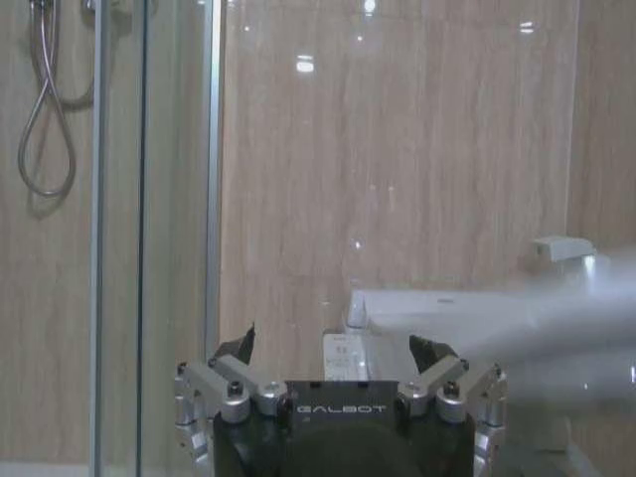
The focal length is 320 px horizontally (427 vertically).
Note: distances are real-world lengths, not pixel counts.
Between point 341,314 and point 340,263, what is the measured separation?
10.6cm

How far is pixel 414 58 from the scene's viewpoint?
0.952 meters

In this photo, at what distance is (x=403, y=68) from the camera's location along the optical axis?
0.947 meters

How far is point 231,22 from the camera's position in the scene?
2.959 ft

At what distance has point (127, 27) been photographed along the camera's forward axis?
0.466m

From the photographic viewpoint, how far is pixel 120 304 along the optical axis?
497mm

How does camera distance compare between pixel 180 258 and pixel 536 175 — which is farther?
pixel 536 175

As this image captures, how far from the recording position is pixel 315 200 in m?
0.903

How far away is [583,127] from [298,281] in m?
0.897

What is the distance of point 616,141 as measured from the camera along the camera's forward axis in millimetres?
832

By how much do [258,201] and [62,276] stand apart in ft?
1.847

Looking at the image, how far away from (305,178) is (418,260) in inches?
14.48

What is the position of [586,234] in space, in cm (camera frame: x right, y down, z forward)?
(75.7, -3.0, 90.8)

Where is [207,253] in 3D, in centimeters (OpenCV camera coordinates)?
(-30.1, 1.3, 85.4)

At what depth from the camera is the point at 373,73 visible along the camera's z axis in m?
0.938

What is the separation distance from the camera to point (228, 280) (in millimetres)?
869

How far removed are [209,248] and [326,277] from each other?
0.321 metres

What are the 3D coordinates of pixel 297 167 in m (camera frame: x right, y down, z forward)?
(-0.065, -0.168, 0.904)

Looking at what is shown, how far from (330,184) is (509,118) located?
0.567 meters
